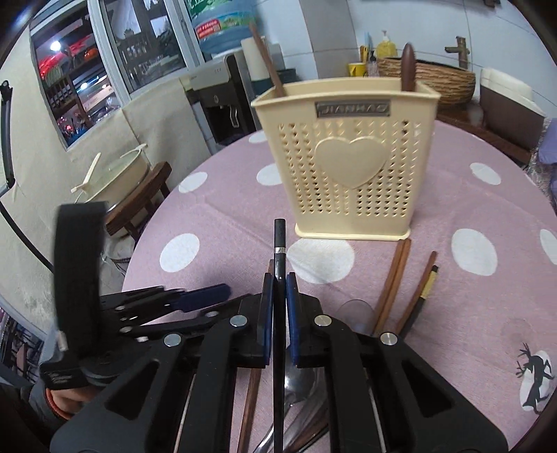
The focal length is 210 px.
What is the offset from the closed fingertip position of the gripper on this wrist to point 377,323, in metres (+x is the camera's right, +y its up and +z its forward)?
(0.082, -0.046, 0.023)

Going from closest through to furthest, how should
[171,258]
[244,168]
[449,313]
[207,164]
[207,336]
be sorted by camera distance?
[207,336] → [449,313] → [171,258] → [244,168] → [207,164]

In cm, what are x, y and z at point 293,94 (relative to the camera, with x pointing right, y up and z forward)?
(1.4, 12.9, 18.4)

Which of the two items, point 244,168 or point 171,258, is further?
point 244,168

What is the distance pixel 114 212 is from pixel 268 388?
0.492 metres

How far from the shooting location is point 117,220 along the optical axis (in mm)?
399

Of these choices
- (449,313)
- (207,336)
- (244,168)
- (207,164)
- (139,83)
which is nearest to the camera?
(207,336)

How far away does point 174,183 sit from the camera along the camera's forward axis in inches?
37.26

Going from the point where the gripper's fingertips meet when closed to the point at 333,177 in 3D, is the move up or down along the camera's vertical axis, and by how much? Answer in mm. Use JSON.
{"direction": "up", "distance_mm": 76}

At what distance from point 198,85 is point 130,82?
0.338 metres

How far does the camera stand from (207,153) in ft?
3.318

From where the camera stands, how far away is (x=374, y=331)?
149 mm

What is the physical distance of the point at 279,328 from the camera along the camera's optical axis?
108mm

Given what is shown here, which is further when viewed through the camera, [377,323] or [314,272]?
[314,272]

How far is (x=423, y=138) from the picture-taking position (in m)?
0.121

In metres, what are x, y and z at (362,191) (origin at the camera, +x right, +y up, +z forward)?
(0.073, 0.029, 0.177)

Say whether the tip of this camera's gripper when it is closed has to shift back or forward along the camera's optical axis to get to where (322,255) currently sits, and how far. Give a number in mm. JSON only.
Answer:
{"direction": "forward", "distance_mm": 90}

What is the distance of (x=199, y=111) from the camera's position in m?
0.880

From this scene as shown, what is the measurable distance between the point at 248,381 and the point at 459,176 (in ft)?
1.274

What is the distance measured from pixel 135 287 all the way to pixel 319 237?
263 millimetres

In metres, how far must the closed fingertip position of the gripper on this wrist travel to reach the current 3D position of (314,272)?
0.086

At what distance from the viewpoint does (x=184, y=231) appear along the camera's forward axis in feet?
1.008

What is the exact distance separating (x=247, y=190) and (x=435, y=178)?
11.81 inches

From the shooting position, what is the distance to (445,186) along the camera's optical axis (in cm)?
23.8

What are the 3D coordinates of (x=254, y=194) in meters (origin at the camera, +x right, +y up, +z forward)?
(-0.038, 0.046, 0.326)

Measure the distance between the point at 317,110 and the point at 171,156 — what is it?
0.949 metres

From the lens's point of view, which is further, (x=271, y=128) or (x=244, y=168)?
(x=244, y=168)
